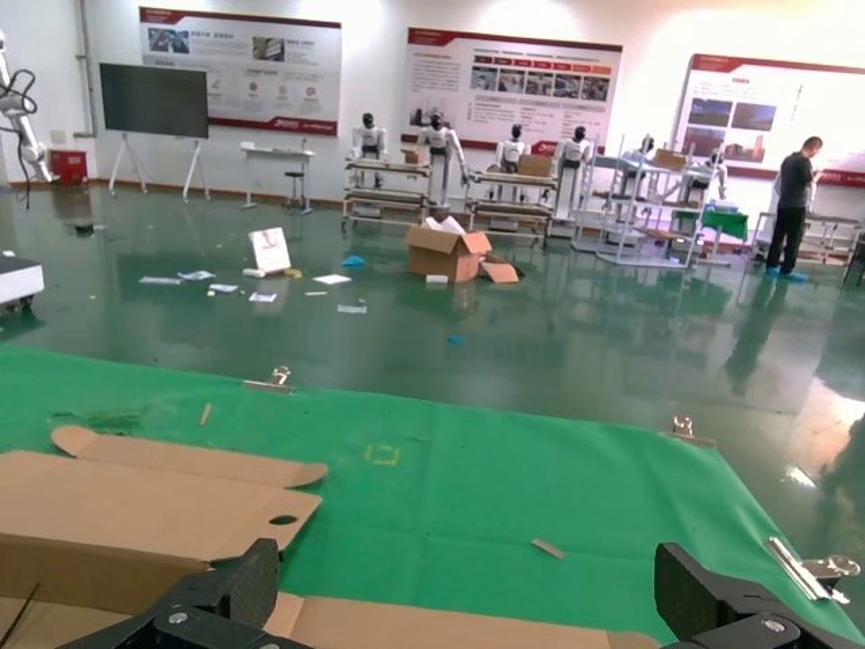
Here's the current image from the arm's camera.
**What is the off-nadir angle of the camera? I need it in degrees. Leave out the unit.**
71

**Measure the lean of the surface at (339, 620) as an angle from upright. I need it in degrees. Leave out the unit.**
88

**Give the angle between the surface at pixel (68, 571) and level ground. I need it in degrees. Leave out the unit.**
80

